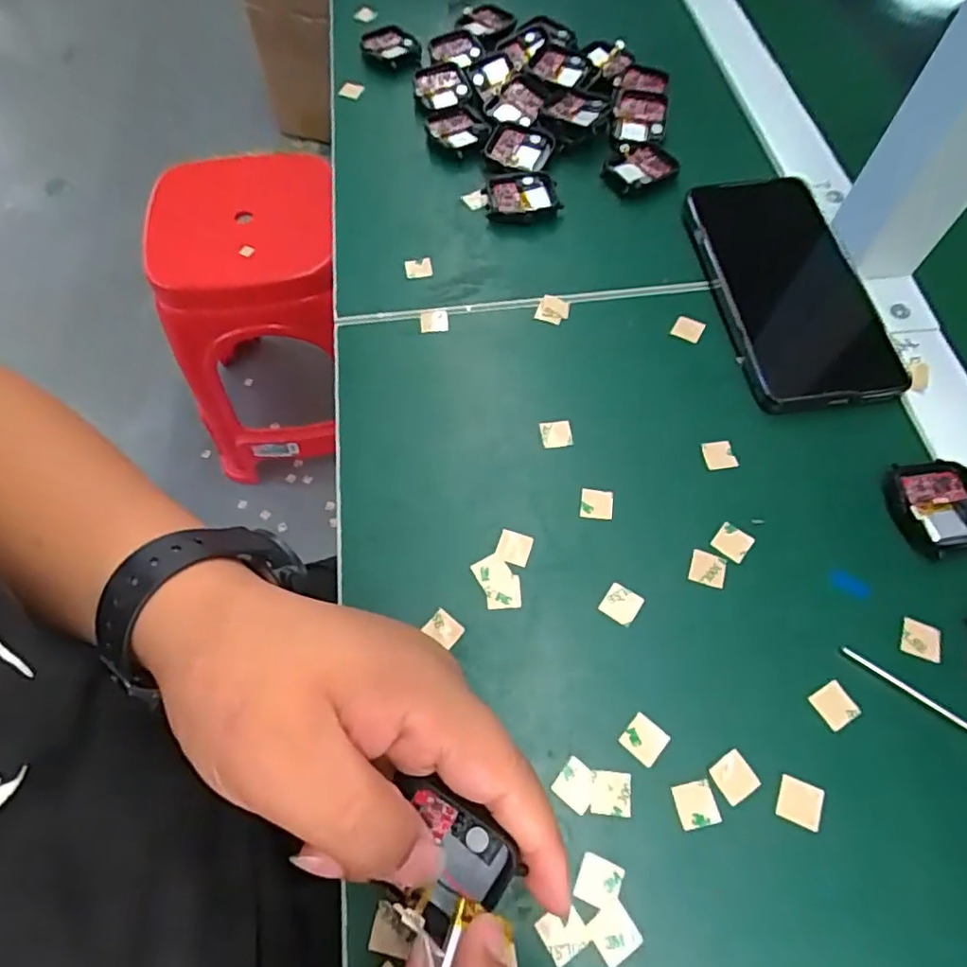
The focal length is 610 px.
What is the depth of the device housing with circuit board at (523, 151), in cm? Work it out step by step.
Edges: (484, 147), (554, 150)
True size ≈ 4.7 cm
Size in the image = sqrt((554 - 484)^2 + (150 - 147)^2) = 70 px
Depth = focal length * true size / size in the image = 610 * 4.7 / 70 = 41.0 cm
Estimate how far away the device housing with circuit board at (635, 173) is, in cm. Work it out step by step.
Edges: (603, 179), (672, 157)
True size ≈ 4.8 cm
Size in the image = sqrt((672 - 603)^2 + (179 - 157)^2) = 72 px
Depth = focal length * true size / size in the image = 610 * 4.8 / 72 = 40.7 cm
